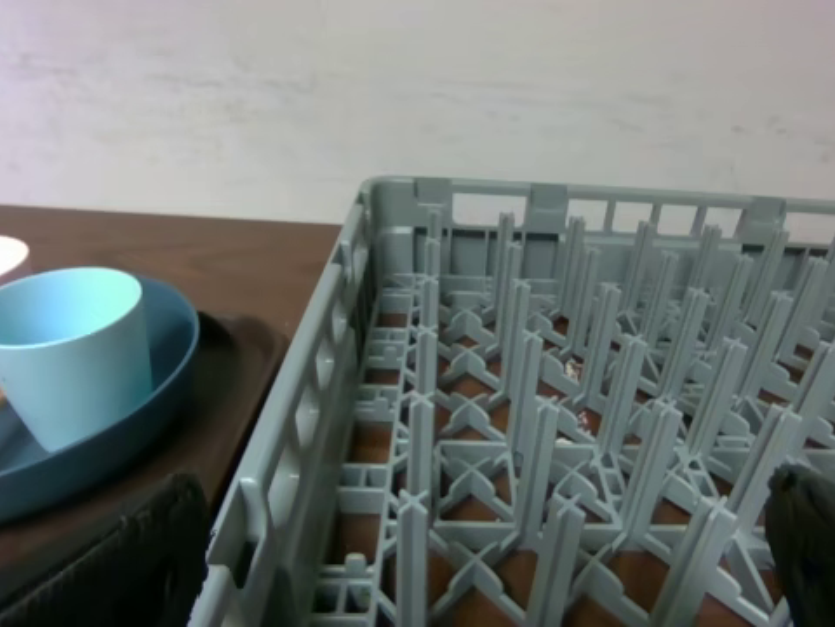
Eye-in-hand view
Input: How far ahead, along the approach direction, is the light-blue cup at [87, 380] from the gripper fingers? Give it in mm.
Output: 163
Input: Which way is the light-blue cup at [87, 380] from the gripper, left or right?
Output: left
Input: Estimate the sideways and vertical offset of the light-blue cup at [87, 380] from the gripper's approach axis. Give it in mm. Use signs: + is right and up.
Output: (-191, -74)
